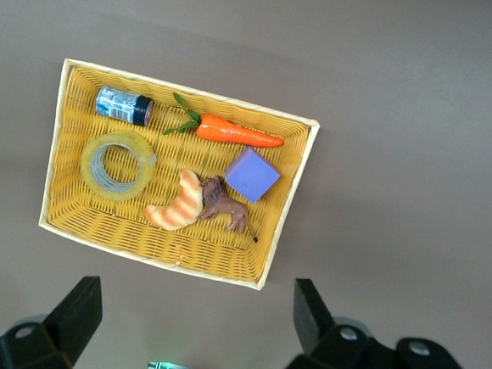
Operator: fingertips—the yellow basket at [179, 259] distance in cm? Just the number.
Robot: 39.6
